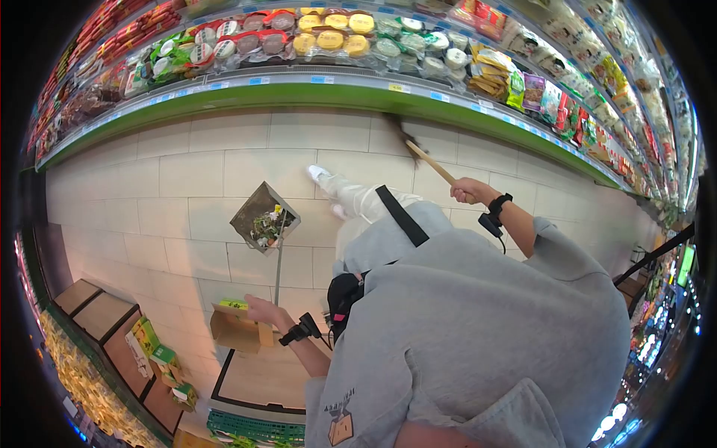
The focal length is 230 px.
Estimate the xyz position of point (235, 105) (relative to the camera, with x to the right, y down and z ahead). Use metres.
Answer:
(-0.673, -0.639, 0.950)

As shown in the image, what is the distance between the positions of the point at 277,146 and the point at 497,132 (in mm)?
1416

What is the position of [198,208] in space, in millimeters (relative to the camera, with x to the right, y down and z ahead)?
(-1122, -125, 1262)

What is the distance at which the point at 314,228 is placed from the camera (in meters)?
1.40

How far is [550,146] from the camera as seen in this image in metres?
1.17

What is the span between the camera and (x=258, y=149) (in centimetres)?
125.9

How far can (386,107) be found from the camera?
116.5 centimetres

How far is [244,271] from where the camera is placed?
4.639 ft

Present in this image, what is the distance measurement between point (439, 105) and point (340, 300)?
3.778ft

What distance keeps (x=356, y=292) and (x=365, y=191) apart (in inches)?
13.41

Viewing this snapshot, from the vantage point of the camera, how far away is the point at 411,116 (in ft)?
4.01

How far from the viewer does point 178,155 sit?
3.875ft

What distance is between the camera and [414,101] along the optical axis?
1.10 metres

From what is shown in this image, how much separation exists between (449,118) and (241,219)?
4.169 feet

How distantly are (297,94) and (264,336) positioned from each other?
5.074ft

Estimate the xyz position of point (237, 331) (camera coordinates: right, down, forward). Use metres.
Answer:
(-0.892, 0.740, 1.321)

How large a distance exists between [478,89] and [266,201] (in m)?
1.19

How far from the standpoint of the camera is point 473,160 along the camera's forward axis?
1.43 meters
